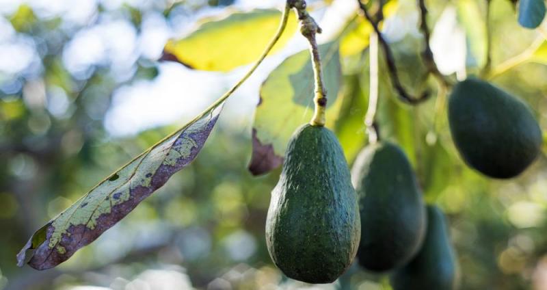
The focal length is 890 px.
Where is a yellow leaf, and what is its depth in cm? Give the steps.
Location: (231, 41)
Opposite edges: (167, 53), (295, 22)
Size in pixels = √((295 - 167)² + (53 - 22)²) = 132 px
Actual size ≈ 11.5 cm
Depth = focal length × actual size / size in pixels = 890 × 11.5 / 132 = 77.5 cm
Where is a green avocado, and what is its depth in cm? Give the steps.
Location: (314, 209)
Opposite edges: (312, 282), (315, 126)
Size in pixels = √((315 - 312)² + (282 - 126)²) = 156 px
Actual size ≈ 9.7 cm
Depth = focal length × actual size / size in pixels = 890 × 9.7 / 156 = 55.3 cm
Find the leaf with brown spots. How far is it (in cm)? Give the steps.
Location: (115, 195)
Opposite edges: (19, 265), (222, 104)
Size in pixels = √((222 - 19)² + (265 - 104)²) = 259 px
Actual size ≈ 16.3 cm
Depth = focal length × actual size / size in pixels = 890 × 16.3 / 259 = 56.0 cm
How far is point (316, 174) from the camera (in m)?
0.573
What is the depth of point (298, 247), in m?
0.549
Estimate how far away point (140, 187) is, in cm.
56.1
